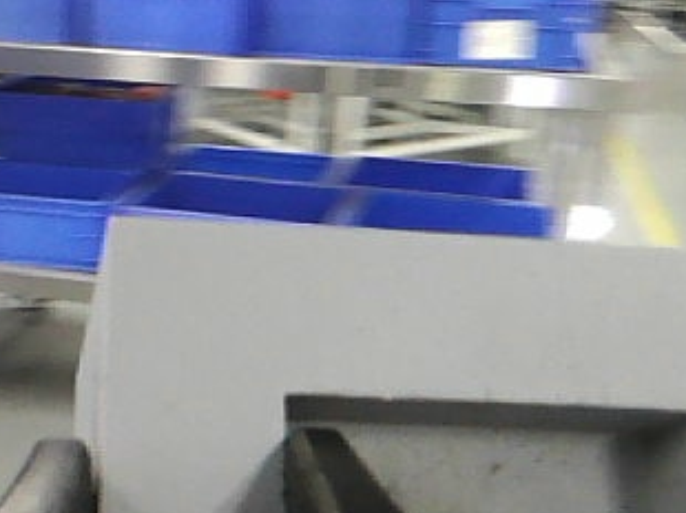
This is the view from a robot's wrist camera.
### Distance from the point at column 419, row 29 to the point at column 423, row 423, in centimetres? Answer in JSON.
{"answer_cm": 213.0}

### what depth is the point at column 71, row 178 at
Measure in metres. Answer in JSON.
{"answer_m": 2.601}

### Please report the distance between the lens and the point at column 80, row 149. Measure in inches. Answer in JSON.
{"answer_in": 103.2}

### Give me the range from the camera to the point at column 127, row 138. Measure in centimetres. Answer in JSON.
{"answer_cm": 260.0}

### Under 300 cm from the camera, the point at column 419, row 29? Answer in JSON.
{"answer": true}

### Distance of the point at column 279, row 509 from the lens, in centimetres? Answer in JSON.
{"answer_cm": 11.5}

